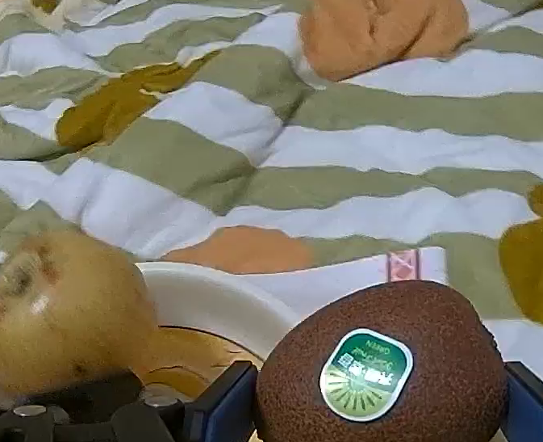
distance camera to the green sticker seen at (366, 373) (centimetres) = 12
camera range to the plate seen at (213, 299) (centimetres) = 28
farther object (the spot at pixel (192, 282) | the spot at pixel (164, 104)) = spot at pixel (164, 104)
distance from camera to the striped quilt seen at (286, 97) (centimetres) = 69
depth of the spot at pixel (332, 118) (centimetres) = 69
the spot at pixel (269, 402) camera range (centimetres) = 13
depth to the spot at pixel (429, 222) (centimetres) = 49
